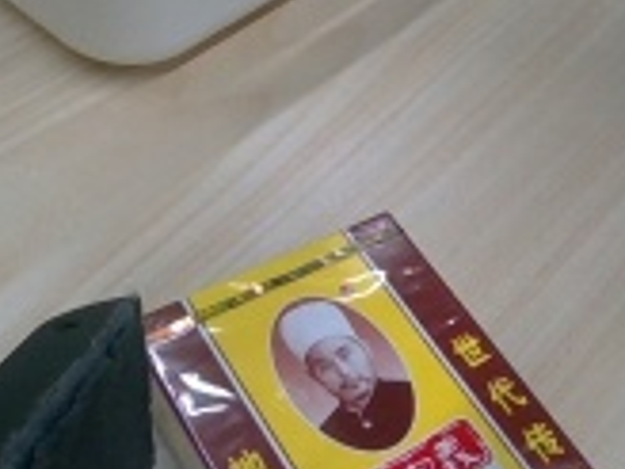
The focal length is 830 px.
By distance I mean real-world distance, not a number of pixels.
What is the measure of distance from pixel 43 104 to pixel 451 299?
0.378 ft

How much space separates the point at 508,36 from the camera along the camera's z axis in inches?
9.95

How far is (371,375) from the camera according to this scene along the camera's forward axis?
0.490 ft

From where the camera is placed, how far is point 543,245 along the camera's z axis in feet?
0.670

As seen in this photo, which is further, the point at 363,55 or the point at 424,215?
the point at 363,55

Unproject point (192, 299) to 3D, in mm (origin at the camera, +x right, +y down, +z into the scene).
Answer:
(-22, 12, 155)

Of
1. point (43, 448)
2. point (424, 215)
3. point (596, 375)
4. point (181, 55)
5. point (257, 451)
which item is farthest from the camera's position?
point (181, 55)

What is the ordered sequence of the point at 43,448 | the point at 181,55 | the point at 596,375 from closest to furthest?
the point at 43,448 → the point at 596,375 → the point at 181,55

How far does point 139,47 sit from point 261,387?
102 millimetres

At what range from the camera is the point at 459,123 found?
0.227 meters

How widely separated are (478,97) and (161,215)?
0.317 feet

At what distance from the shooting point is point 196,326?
0.152 meters

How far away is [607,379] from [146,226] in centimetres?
11.1

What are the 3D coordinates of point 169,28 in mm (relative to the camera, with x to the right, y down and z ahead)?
(-34, -50, 209)

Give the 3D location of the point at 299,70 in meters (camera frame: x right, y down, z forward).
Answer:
(-0.003, -0.044, 0.231)

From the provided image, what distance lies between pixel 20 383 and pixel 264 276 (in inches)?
3.30

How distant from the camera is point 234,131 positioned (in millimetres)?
215

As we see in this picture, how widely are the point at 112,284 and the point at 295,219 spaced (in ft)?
0.149

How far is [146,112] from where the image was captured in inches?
8.47

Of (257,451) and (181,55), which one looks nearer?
(257,451)

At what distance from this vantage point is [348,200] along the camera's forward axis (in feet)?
0.675

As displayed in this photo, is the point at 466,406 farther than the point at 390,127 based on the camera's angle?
No

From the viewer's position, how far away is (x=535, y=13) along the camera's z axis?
26.1 cm
